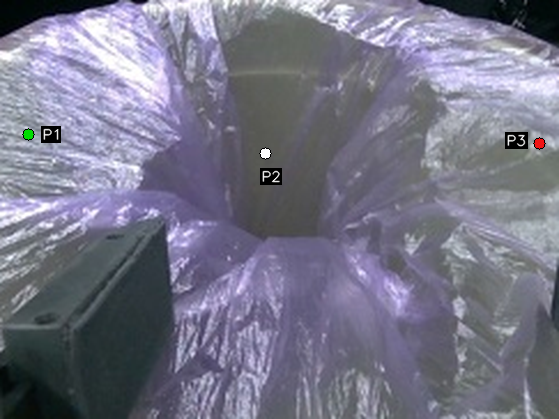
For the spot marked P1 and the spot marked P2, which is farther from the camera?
Probably the spot marked P2.
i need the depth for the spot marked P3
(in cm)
It's 14.0 cm away.
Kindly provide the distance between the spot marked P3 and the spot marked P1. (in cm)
The distance is about 14.9 cm.
